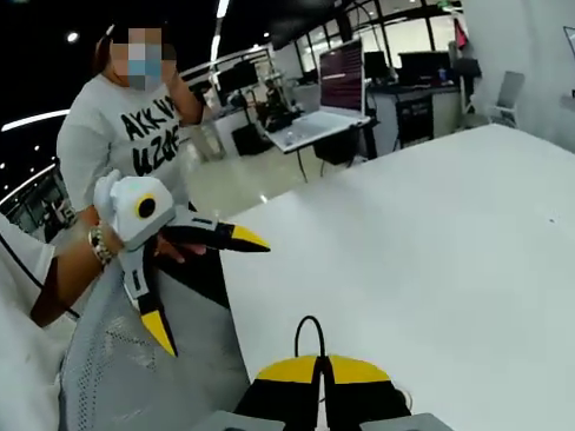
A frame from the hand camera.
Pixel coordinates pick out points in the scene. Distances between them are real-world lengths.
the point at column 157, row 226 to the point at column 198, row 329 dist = 15.5 cm.
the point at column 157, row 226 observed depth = 23.9 cm.
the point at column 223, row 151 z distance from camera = 378.3 cm.
